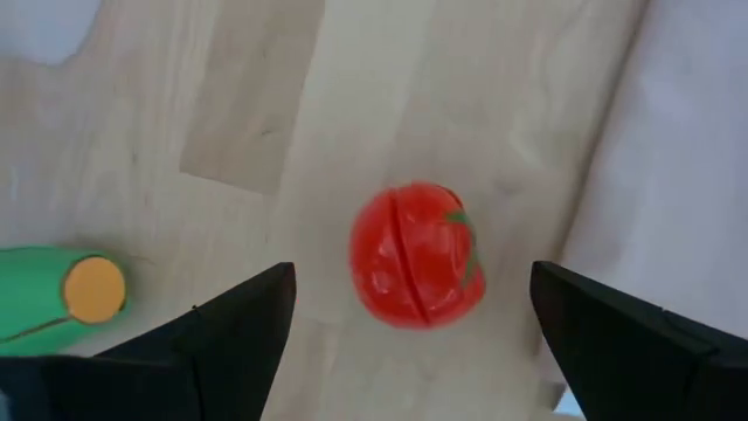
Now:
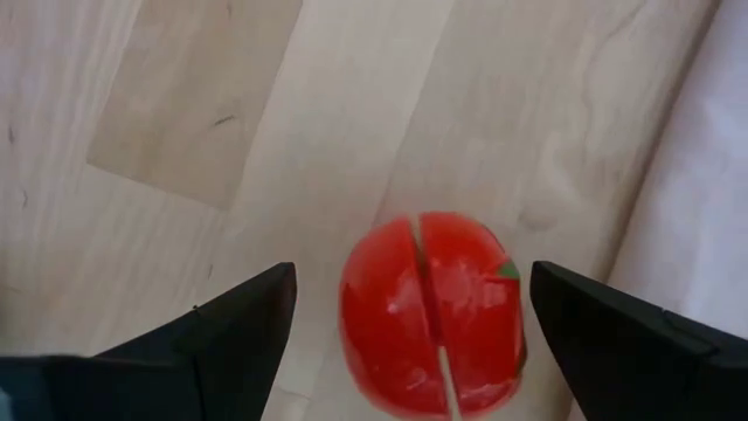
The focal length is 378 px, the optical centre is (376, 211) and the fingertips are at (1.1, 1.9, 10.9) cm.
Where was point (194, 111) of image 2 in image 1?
[247, 126]
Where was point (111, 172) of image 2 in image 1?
[196, 176]
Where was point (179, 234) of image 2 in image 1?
[243, 216]
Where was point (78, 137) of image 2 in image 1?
[173, 153]
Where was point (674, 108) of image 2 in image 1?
[618, 85]
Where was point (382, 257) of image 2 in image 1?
[371, 221]
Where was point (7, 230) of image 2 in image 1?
[137, 224]
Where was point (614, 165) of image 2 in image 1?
[571, 136]
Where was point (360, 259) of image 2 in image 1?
[358, 223]
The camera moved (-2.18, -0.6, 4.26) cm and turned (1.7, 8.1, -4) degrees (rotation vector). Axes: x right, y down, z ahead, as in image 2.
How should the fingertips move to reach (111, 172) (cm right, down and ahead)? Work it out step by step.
Same point in image 1: (196, 176)
Lens distortion: small
Without the rotation = (196, 176) rotated by (-1.7, -8.1, 4) degrees = (129, 169)
Shift in x = 129 - 111 = 18 px
Pixels from centre = 129 - 376 = -247 px
Depth = (focal length * move right - pixels from centre * move ahead) / shift = (378 * (-2.18) - (-247) * 4.26) / 18 = (-824.04 - (-1052.22)) / 18 = 228.18 / 18 = 12.7 cm
Right of the camera = (x - centre x) * depth / focal length = (111 - 376) * 12.7 / 378 = -8.9 cm
Down from the camera = (y - centre y) * depth / focal length = (172 - 211) * 12.7 / 378 = -1.3 cm
Offset = (right, down, depth) - fingertips = (-8.9, -1.3, 12.7) - (1.1, 1.9, 10.9) = (-10.0, -3.2, 1.8) cm
Would the fingertips close on that exact spot? no
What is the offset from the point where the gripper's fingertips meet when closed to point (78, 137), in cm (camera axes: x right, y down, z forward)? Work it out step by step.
Same point in image 1: (173, 153)
Lens distortion: small, but the shift is too small to rely on once the turn is undone
Depth ≈ 11.9 cm
Right of the camera = (x - centre x) * depth / focal length = (78 - 376) * 11.9 / 378 = -9.4 cm
Down from the camera = (y - centre y) * depth / focal length = (137 - 211) * 11.9 / 378 = -2.3 cm
Offset = (right, down, depth) - fingertips = (-9.4, -2.3, 11.9) - (1.1, 1.9, 10.9) = (-10.5, -4.2, 1.0) cm
Would the fingertips close on that exact spot? no
